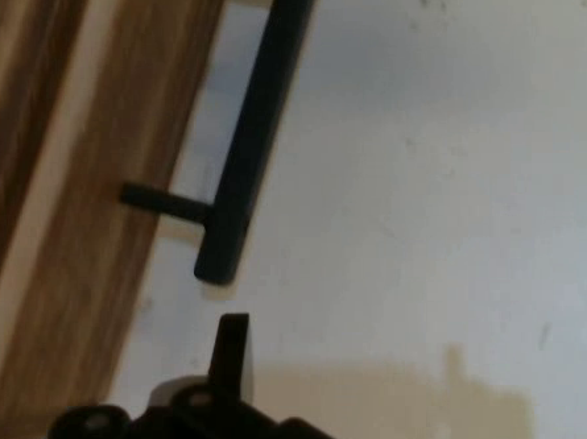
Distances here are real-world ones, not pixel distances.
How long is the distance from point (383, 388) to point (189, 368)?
0.309ft

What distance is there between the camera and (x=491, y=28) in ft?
1.29

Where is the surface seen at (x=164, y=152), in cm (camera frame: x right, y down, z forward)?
(-6.3, -3.3, 38.7)

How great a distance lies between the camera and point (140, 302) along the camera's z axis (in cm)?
40.1

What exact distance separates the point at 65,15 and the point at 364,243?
17.5cm

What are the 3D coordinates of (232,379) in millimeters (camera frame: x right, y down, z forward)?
(-11, 28, 140)

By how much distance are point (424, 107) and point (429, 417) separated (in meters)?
0.15

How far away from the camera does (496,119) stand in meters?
0.39

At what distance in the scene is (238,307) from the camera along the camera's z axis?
15.40 inches

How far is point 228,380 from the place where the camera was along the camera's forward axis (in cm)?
14.0

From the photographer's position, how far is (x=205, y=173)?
1.333ft

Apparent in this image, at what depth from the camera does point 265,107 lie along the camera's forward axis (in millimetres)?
335

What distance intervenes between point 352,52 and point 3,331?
21.8 cm

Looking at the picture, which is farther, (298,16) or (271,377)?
(271,377)

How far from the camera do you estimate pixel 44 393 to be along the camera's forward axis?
32.5 cm

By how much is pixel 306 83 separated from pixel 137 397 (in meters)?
0.18

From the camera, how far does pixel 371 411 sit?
0.37m

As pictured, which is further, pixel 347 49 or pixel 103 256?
pixel 347 49

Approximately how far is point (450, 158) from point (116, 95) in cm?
16.2

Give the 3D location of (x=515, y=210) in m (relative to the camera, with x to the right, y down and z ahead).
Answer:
(0.103, -0.004, 0.375)

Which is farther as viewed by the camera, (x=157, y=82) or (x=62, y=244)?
(x=157, y=82)
